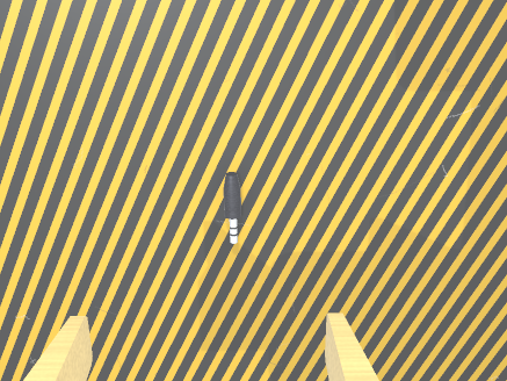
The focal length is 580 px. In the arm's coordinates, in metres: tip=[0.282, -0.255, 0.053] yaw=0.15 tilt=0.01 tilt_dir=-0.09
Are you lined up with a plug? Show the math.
Plug: pixel (232, 203)
Going straight down, the gripper lands at: (217, 171)
Error right in the image ≈ 0.006 m
Error up in the image ≈ -0.012 m
Image right, in the arm's axes = (cos(yaw), sin(yaw)) = (cos(0.15), sin(0.15)) = (0.989, 0.149)
Image up, in the arm's axes = (-sin(yaw), cos(yaw)) = (-0.149, 0.989)
Move = error right × image right + error up × image up = 0.006 × (0.989, 0.149) + (-0.012) × (-0.149, 0.989) = (0.008, -0.011) m
Target = tip + move = (0.282, -0.255) + (0.008, -0.011) = (0.290, -0.266) m
Length of the move = √(0.008² + (-0.011)²) = 0.014 m
Lined up (within 0.02 m)? 0.014 < 0.02, so yes
